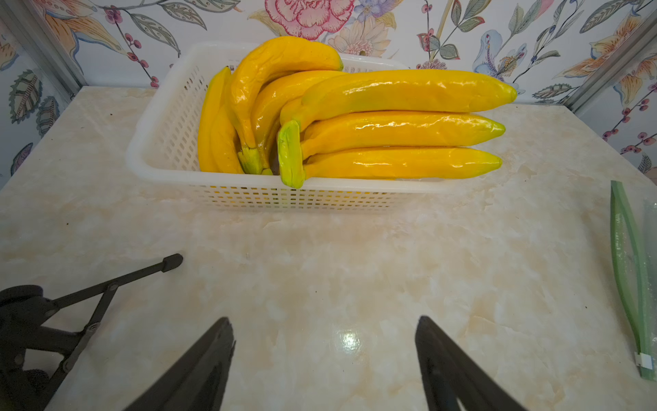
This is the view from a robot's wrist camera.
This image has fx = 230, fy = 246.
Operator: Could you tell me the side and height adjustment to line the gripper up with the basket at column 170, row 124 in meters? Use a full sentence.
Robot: Along its own axes, the gripper should go toward the basket at column 170, row 124 by 0.177m to the left and 0.041m up.
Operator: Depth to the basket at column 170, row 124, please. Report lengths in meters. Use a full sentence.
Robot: The basket at column 170, row 124 appears at a camera distance of 0.264m.
